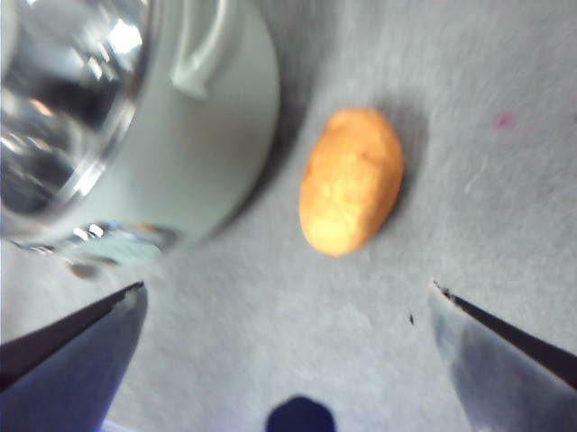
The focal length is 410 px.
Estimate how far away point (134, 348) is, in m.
0.108
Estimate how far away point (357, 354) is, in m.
0.272
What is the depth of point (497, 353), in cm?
9.3
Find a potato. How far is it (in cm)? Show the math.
Position in the image: (351, 179)
Edges: (327, 254), (375, 109)
Apparent size = √((375 - 327)² + (254 - 109)²) = 153 px
Actual size ≈ 9.4 cm
Distance from the camera = focal length · actual size / apparent size = 410 · 9.4 / 153 = 25.2 cm
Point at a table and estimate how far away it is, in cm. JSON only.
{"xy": [505, 206], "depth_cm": 23.9}
